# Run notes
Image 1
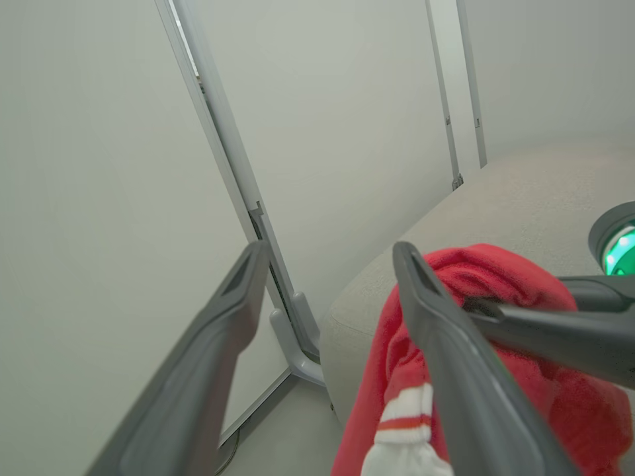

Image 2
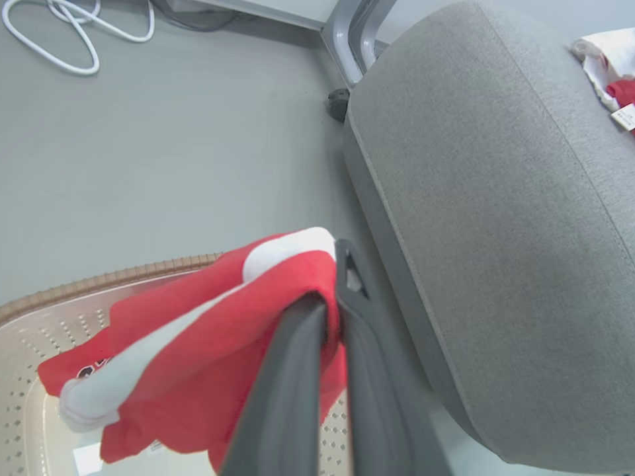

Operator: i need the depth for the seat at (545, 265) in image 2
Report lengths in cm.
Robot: 29.1cm
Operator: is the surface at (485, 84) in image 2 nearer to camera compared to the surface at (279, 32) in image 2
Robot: yes
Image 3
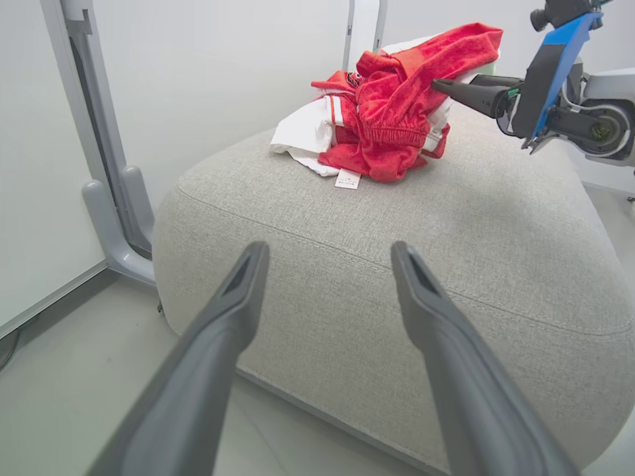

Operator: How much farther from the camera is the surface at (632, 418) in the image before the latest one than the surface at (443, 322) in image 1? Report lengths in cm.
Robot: 18.1cm
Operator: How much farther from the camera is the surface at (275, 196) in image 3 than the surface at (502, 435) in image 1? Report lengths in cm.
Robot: 31.0cm
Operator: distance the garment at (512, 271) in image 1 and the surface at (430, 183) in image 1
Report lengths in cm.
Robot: 131.1cm
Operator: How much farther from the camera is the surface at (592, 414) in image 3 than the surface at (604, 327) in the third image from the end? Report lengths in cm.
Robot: 14.9cm
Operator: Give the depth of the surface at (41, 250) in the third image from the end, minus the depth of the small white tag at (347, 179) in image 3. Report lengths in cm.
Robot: 12.9cm
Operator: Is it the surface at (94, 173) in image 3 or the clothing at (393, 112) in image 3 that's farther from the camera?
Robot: the surface at (94, 173) in image 3
